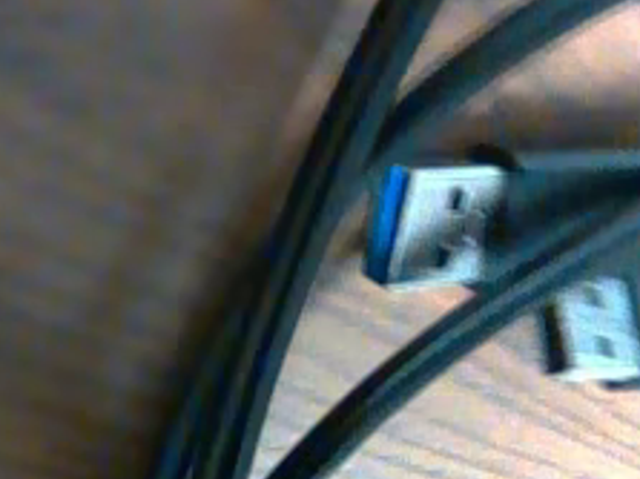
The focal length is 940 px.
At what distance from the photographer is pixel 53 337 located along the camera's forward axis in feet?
0.250

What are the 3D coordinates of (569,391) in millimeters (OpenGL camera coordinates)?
(34, -21, -134)

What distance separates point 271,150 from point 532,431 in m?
0.069

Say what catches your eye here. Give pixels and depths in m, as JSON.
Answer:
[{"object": "blue-tipped USB plug", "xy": [452, 219], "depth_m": 0.098}]

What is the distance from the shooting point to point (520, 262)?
10.8cm

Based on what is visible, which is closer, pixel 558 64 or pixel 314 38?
pixel 314 38

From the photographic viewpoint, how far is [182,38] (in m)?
0.073

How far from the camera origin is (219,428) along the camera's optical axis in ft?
0.290

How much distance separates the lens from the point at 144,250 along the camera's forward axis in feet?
0.258

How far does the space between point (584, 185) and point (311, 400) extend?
0.038 meters

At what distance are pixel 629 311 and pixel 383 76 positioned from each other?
2.19 inches

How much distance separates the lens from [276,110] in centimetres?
8.1

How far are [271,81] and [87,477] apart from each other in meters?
0.040

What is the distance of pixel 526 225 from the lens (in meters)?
0.105

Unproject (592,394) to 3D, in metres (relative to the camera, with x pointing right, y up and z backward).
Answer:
(0.038, -0.022, -0.138)

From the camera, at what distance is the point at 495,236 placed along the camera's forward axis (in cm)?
10.3

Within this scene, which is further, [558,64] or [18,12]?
[558,64]

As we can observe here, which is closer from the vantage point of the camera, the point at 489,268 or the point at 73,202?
the point at 73,202
